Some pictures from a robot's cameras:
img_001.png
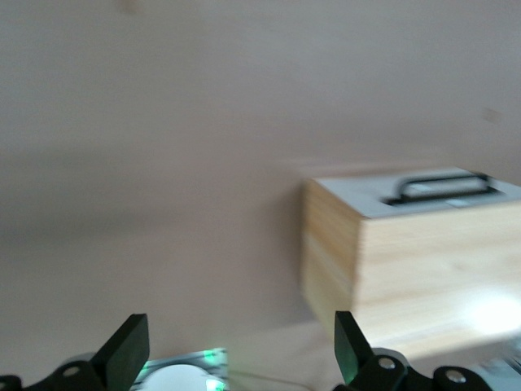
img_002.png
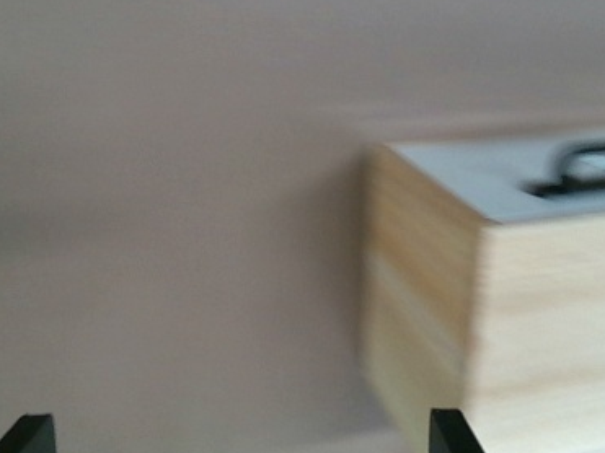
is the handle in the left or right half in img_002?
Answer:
right
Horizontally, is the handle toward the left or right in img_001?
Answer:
right
